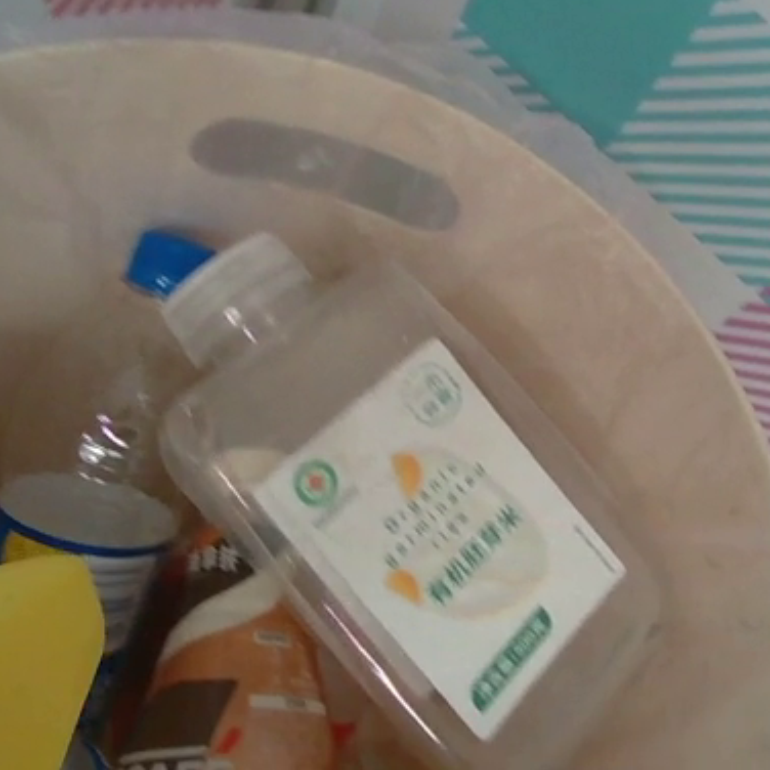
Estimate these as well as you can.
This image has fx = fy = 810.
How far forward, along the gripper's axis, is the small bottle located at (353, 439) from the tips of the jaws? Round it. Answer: Approximately 11cm.
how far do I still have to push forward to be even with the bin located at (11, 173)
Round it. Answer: About 14cm.
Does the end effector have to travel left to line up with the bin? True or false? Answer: true
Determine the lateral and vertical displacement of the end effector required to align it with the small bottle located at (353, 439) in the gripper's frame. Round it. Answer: Left: 4cm, then down: 6cm.
